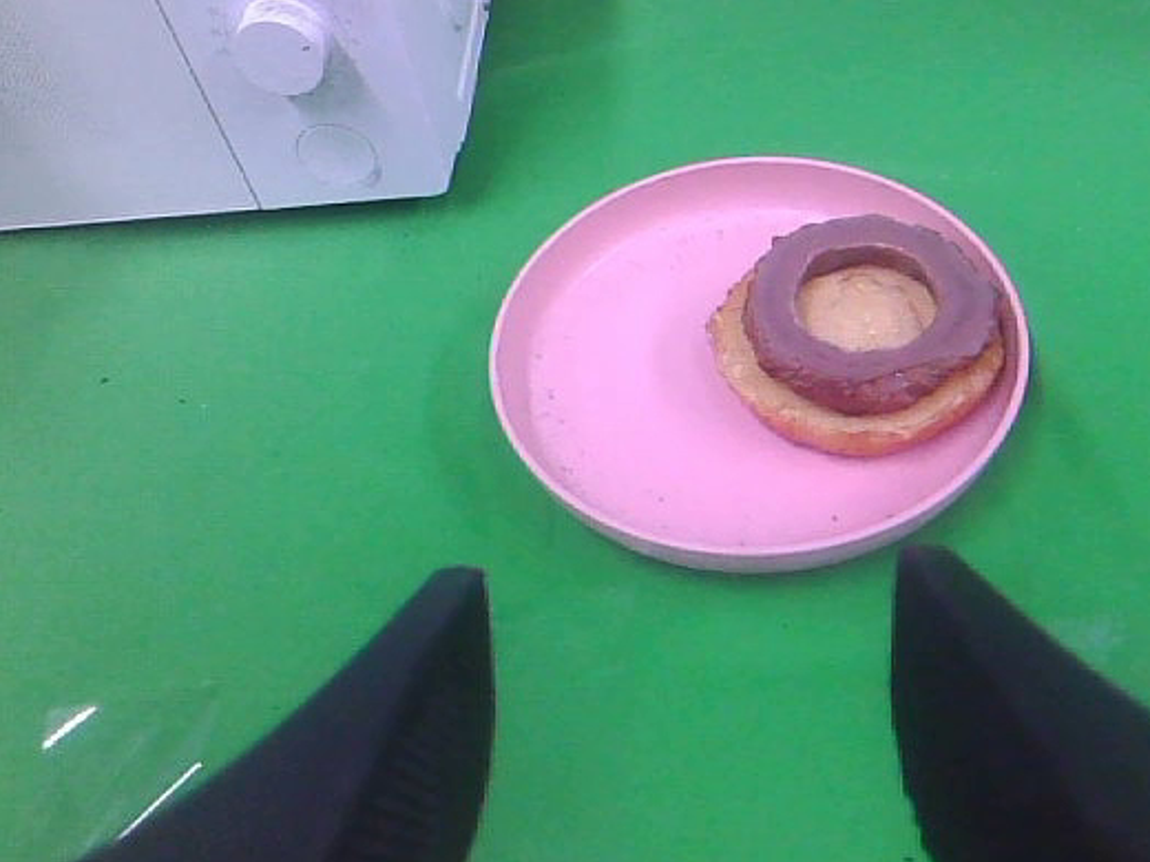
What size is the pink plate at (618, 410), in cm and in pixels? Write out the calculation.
Actual size ≈ 21.1 cm
Edges: (492, 364), (1027, 364)
Size in pixels = 1027 - 492 = 535 px
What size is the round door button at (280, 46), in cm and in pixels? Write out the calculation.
Actual size ≈ 3.7 cm
Edges: (270, 89), (292, 1)
Size in pixels = √((292 - 270)² + (89 - 1)²) = 91 px
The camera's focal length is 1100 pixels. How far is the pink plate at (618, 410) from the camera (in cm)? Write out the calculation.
Distance = focal length × actual size / size in pixels = 1100 × 21.1 / 535 = 43.4 cm
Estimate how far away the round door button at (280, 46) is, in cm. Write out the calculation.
Distance = focal length × actual size / size in pixels = 1100 × 3.7 / 91 = 44.7 cm
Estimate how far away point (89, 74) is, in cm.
47.1
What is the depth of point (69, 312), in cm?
52.7
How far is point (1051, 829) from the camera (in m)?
0.078
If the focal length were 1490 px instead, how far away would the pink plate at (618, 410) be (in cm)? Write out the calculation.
Distance = focal length × actual size / size in pixels = 1490 × 21.1 / 535 = 58.8 cm
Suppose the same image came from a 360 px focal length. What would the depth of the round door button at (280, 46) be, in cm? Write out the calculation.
Distance = focal length × actual size / size in pixels = 360 × 3.7 / 91 = 14.6 cm
